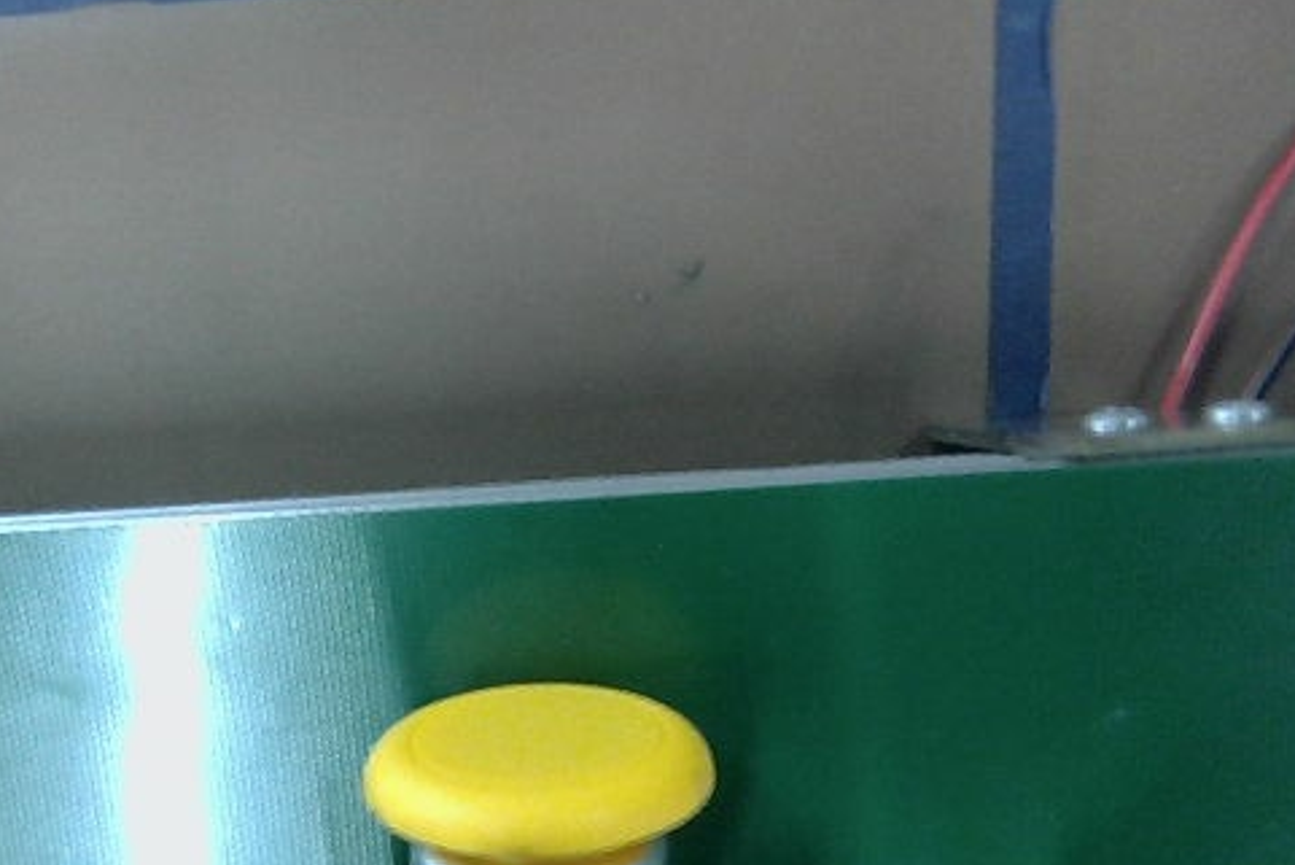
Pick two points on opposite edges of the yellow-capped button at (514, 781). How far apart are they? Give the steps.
True size ~ 4.1 cm
Edge pixels: (364, 781), (712, 781)
Size in the image = 712 - 364 = 348 px
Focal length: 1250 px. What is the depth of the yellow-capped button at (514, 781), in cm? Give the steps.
Depth = focal length * true size / size in the image = 1250 * 4.1 / 348 = 14.7 cm
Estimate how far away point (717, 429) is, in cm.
22.4
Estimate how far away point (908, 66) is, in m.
0.211
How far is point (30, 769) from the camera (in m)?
0.173
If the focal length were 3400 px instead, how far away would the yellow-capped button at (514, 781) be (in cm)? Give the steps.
Depth = focal length * true size / size in the image = 3400 * 4.1 / 348 = 40.1 cm
